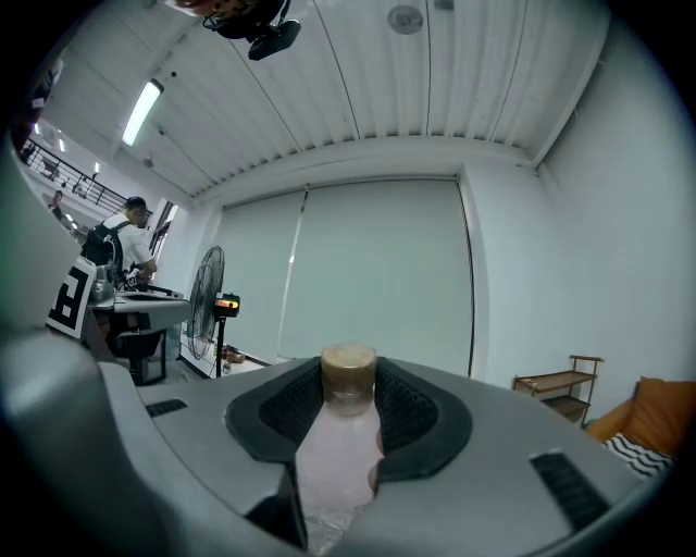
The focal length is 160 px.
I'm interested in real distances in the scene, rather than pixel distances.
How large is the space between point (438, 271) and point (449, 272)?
100 millimetres

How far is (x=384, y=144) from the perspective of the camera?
146.9 centimetres

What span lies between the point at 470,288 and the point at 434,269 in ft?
1.194

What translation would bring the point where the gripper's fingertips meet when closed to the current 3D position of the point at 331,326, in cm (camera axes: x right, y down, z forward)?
(-17.3, 40.3, 133.6)

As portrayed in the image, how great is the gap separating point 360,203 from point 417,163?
2.513 feet

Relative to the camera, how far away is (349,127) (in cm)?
142.7

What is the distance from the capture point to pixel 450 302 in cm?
126.1

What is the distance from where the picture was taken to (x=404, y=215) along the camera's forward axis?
1545 mm

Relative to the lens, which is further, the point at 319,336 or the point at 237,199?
the point at 237,199

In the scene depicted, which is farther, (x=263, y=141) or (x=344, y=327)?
(x=263, y=141)

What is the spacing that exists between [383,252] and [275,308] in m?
1.236

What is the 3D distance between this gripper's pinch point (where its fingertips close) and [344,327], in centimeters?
137.0

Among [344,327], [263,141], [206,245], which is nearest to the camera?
[344,327]

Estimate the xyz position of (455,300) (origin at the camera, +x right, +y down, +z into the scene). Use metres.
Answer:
(0.884, 0.207, 1.256)

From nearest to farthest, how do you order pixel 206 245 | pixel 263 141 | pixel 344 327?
pixel 344 327
pixel 263 141
pixel 206 245

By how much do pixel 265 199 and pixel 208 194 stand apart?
143.1 centimetres

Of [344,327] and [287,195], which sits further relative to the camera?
[287,195]

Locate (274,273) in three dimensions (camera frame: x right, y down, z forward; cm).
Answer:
(-85.5, -3.2, 174.0)

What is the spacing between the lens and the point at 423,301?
1.316 metres

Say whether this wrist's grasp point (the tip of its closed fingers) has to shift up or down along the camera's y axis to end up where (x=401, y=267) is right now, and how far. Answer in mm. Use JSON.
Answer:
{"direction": "up", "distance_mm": 137}

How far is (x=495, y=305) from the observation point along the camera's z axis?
0.974 m

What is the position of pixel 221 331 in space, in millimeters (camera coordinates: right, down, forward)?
(-907, 383, 943)

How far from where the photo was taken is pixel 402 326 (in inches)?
51.46

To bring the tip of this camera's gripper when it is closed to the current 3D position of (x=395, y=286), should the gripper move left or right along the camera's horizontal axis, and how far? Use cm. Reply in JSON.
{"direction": "right", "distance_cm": 39.2}

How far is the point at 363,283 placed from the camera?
1472 mm

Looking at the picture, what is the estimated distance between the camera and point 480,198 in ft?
3.895

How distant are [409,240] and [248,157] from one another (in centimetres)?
240.1
